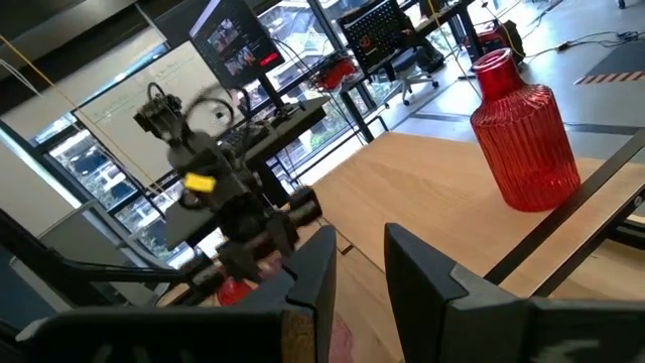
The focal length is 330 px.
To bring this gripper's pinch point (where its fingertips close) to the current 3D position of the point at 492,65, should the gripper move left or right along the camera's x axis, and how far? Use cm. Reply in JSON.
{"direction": "right", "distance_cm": 10.5}

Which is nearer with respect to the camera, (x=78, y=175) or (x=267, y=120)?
(x=267, y=120)

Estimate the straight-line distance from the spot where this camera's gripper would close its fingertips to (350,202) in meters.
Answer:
0.351

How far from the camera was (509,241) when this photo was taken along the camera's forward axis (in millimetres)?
258

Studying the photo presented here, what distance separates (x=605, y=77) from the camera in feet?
6.885

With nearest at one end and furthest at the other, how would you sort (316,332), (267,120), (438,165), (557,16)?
(316,332) → (438,165) → (267,120) → (557,16)

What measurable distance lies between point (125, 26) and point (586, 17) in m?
4.125

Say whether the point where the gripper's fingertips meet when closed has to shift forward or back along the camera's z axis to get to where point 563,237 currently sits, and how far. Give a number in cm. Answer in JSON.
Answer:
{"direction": "forward", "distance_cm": 12.5}

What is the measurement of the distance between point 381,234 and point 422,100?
3.487 meters

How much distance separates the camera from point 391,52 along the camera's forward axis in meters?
2.446

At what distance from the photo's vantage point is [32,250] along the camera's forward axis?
63.9 cm

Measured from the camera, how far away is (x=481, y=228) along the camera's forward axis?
0.285 m

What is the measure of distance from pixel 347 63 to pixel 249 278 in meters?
2.593

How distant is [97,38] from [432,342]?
11.891ft

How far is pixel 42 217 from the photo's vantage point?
9.430 ft

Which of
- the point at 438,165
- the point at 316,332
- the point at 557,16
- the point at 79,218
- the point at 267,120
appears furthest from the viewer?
the point at 557,16

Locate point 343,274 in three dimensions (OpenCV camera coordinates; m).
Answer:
(0.024, 0.164, 0.578)

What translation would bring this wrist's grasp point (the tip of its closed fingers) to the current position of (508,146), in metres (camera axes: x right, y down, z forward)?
(0.124, -0.045, 0.135)

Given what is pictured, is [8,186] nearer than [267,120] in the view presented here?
No

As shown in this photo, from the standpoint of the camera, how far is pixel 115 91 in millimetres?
2804

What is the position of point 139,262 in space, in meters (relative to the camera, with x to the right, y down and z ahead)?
(-1.250, 0.531, 2.132)

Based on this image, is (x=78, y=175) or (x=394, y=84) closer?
(x=78, y=175)

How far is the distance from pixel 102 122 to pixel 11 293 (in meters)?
1.447

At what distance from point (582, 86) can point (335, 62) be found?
70.36 inches

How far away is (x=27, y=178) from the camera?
2.821 metres

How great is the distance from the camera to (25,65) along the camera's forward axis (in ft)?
8.653

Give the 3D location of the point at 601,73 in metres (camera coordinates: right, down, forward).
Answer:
(1.805, -0.723, 2.148)
